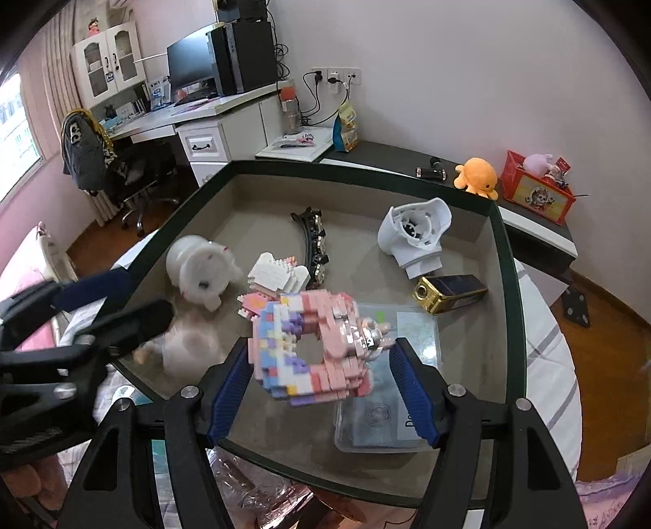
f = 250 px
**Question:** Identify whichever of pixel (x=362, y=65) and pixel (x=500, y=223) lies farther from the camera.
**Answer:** Pixel (x=362, y=65) sits farther back.

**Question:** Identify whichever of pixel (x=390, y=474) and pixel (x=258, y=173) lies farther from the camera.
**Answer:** Pixel (x=258, y=173) sits farther back.

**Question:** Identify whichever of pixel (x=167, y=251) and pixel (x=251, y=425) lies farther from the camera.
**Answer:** Pixel (x=167, y=251) sits farther back.

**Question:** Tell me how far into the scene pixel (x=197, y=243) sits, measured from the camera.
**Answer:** Maybe 17.1 centimeters.

